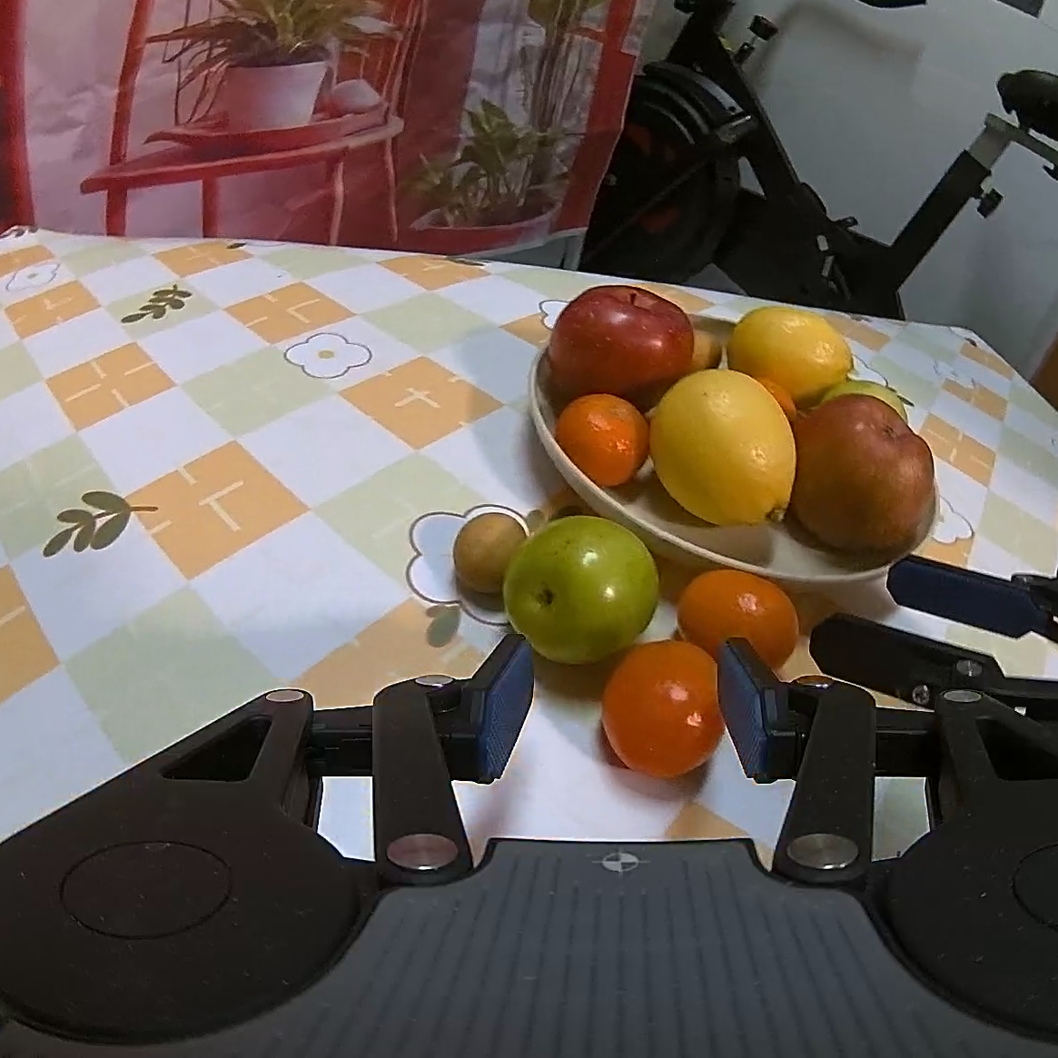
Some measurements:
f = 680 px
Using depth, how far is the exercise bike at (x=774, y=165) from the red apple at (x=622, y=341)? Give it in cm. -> roughly 107.7cm
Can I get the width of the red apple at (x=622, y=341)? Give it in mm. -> About 63mm across.
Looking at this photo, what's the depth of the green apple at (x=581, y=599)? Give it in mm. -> It's 186mm away.
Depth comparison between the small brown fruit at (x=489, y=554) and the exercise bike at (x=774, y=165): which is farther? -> Probably the exercise bike.
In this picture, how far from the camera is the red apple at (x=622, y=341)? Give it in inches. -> 10.6in, roughly.
